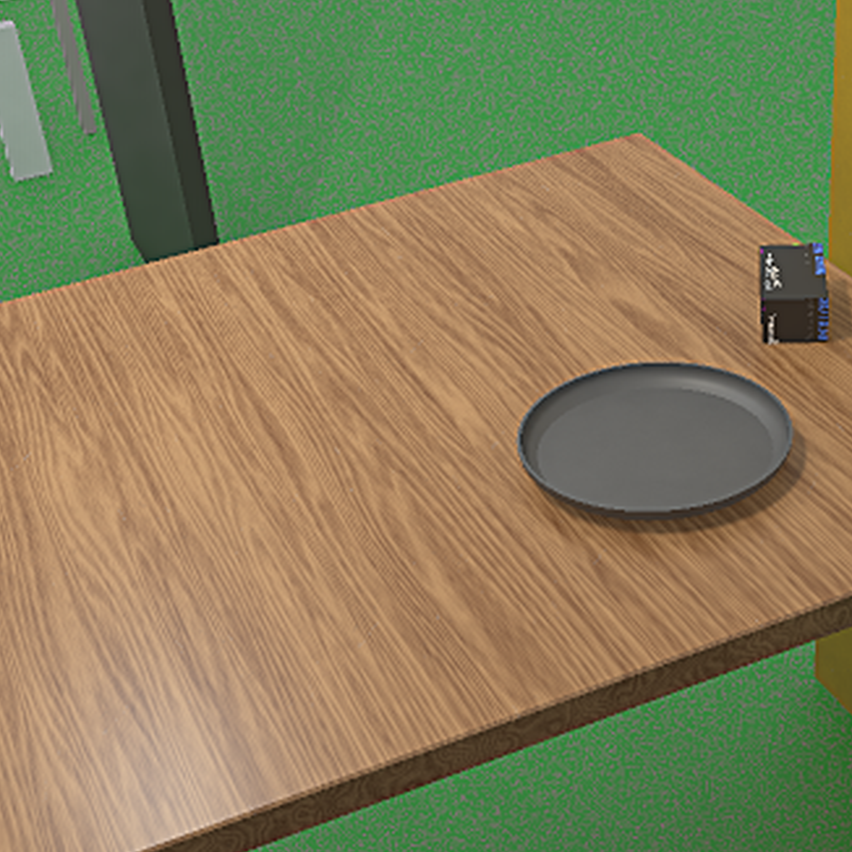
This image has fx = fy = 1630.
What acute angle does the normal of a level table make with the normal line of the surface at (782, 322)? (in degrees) 90
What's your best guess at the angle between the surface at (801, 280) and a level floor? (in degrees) 0
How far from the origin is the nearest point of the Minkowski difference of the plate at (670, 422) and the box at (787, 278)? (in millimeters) 77
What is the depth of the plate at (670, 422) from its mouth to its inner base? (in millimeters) 15
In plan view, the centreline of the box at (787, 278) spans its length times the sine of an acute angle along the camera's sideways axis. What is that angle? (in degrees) 12
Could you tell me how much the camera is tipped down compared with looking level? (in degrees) 32
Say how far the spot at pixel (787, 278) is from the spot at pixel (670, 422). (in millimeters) 181
